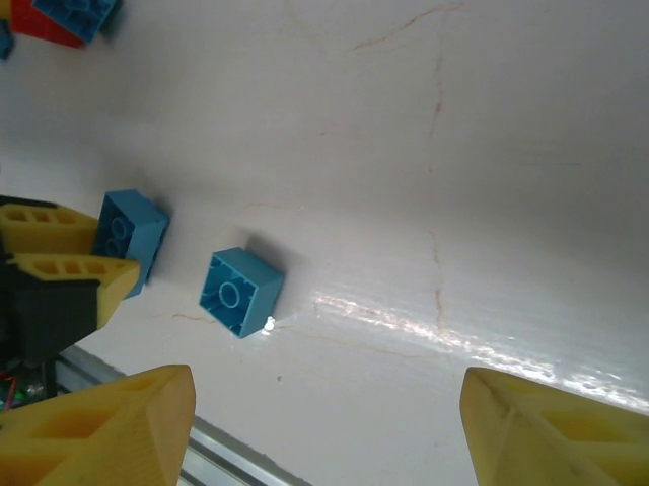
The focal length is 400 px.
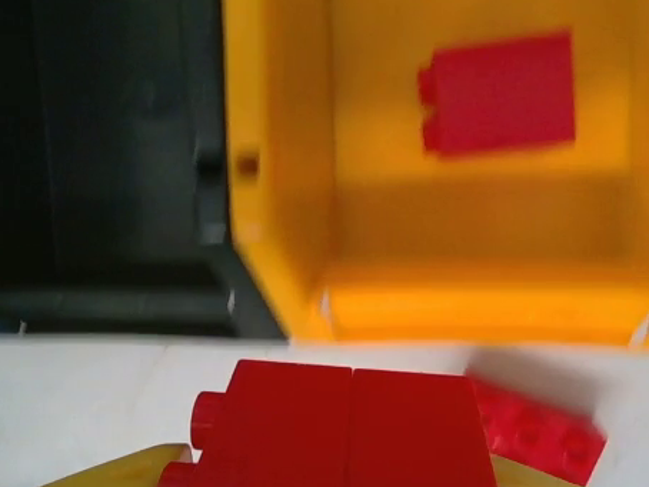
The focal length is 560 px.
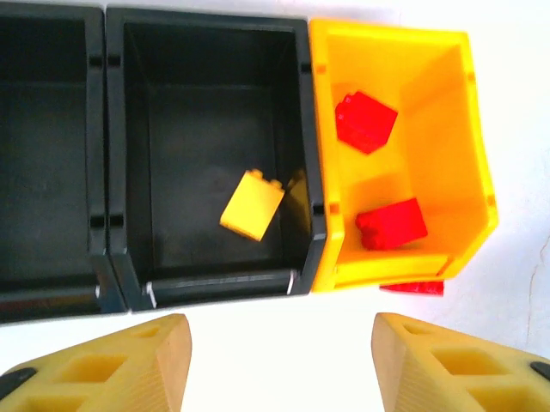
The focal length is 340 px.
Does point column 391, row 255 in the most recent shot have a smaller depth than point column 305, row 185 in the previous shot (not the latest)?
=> no
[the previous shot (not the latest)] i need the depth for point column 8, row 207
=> about 20.9 cm
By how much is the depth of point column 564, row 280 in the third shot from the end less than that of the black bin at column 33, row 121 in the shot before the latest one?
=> 8.9 cm
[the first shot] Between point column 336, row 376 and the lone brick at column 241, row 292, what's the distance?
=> about 6.1 cm
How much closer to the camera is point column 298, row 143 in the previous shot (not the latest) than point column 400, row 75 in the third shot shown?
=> 11.8 cm
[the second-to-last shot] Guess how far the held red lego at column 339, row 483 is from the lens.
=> about 6.4 cm
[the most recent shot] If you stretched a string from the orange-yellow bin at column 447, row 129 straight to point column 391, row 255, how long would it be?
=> about 10.5 cm
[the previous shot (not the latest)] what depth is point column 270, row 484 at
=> about 6.4 cm
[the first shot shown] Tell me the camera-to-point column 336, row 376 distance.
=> about 19.2 cm
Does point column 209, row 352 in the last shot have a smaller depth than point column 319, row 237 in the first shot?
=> no
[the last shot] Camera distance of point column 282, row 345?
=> about 26.3 cm
